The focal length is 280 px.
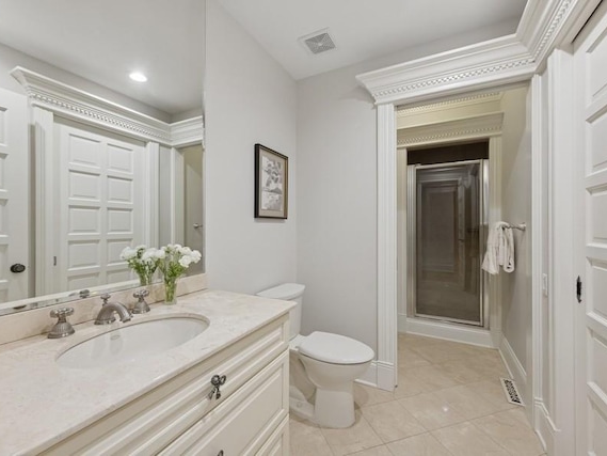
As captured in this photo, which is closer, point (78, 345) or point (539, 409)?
point (78, 345)

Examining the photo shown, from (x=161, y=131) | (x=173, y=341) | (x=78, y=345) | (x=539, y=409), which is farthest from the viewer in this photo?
(x=539, y=409)

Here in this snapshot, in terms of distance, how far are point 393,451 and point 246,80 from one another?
2.44 m

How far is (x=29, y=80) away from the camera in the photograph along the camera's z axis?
2.99 feet

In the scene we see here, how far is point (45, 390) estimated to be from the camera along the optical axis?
599 mm

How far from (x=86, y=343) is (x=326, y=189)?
1.88m

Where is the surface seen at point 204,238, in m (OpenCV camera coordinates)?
(-0.57, 0.06, 1.58)

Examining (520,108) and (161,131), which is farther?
(520,108)

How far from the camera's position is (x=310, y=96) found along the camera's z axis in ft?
8.04

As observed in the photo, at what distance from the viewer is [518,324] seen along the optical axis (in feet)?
6.87

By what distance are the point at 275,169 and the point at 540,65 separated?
1716 mm

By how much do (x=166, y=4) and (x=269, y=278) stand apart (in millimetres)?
1762

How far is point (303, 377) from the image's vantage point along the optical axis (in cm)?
186

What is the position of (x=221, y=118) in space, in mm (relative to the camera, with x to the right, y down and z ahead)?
(-509, -676, 1687)

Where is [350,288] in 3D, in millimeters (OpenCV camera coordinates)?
(380, 498, 2276)

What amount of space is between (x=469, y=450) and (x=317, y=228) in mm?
1692

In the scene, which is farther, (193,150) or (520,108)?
(520,108)

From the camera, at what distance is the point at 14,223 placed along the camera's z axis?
88cm

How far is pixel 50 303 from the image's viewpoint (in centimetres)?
96

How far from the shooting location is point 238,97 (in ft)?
6.02

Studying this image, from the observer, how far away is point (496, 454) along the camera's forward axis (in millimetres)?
1505

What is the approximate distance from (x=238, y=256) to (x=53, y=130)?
3.68 ft

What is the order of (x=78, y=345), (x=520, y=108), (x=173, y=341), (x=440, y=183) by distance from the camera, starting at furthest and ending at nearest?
(x=440, y=183)
(x=520, y=108)
(x=173, y=341)
(x=78, y=345)
